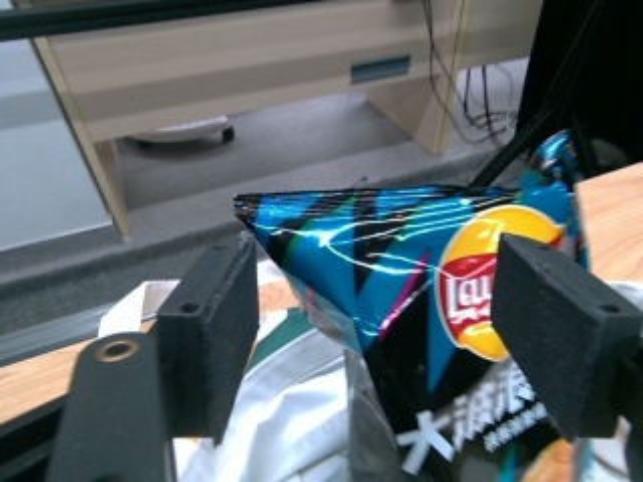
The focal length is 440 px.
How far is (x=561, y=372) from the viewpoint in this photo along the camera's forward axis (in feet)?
0.25

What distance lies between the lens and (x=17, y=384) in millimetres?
325

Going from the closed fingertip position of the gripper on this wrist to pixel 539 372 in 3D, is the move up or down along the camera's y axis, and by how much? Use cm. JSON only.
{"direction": "down", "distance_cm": 1.8}

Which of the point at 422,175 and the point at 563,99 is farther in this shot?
the point at 422,175

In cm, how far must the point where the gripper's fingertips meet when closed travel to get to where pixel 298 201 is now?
4.9

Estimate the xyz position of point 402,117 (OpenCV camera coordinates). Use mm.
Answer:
(336, -510, 1792)

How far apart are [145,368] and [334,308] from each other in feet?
0.30

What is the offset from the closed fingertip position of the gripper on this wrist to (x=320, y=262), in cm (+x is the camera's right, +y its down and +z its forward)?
(-1.2, -0.1, 3.2)

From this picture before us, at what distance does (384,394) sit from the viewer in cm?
15.0

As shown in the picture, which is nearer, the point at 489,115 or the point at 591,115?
the point at 591,115

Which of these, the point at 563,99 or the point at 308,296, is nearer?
the point at 308,296

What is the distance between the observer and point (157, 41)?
107.3cm

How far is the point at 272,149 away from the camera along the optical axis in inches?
68.17

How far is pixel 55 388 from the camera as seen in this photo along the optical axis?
32.2 cm

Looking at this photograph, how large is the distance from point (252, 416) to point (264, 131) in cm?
169.3

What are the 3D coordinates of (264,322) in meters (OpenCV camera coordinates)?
(-0.040, 0.056, 0.303)

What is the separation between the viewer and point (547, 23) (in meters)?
1.17

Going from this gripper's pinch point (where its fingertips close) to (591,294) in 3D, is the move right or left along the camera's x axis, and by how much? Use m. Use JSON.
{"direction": "right", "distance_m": 0.035}

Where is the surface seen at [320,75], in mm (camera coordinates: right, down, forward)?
(-2, -495, 1300)

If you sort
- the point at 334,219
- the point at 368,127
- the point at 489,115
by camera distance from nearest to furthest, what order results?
the point at 334,219, the point at 489,115, the point at 368,127

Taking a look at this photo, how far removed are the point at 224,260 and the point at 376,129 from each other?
6.038ft

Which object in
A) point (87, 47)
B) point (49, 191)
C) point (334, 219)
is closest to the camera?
point (334, 219)

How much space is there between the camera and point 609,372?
6.9 cm

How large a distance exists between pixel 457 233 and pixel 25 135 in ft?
3.96

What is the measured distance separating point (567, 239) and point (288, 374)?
0.556 feet

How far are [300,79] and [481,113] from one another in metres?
0.81

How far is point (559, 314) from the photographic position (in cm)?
7.6
